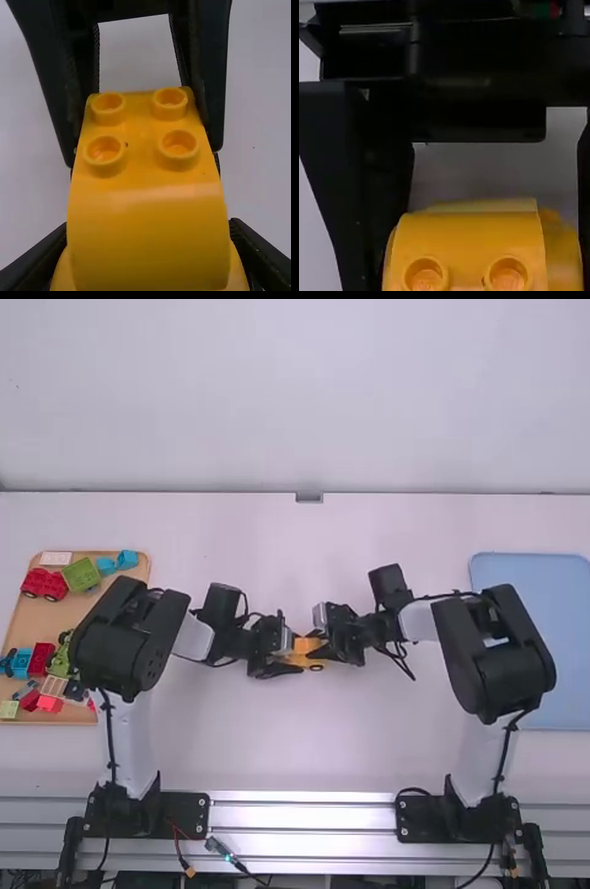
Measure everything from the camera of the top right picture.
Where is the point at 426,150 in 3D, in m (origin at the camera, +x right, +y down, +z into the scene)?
(-0.007, 0.002, 0.195)

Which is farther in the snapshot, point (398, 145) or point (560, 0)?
point (398, 145)

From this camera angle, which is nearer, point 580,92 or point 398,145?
point 580,92

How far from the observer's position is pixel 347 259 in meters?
0.121

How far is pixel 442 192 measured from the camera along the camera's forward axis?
18.0cm

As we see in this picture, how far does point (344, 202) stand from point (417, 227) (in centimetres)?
2.5

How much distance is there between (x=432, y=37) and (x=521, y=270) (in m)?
0.058

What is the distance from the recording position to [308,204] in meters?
0.182

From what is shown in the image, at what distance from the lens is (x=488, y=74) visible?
4.19 inches

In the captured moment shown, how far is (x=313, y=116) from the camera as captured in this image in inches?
4.48

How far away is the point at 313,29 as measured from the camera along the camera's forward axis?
12.5 cm

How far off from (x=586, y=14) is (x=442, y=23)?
0.121 feet

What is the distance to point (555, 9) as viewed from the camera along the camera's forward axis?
0.112 metres

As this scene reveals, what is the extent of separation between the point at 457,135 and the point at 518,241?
2.28 inches

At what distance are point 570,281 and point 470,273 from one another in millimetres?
28

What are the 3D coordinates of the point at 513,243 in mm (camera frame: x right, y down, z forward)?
(15, 20, 95)

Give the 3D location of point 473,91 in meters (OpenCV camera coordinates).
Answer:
(0.007, -0.013, 0.114)

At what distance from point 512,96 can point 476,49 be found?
17 millimetres

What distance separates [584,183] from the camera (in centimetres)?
12.3

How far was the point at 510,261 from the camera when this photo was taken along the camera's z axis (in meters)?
0.090

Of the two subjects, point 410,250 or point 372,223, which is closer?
point 410,250
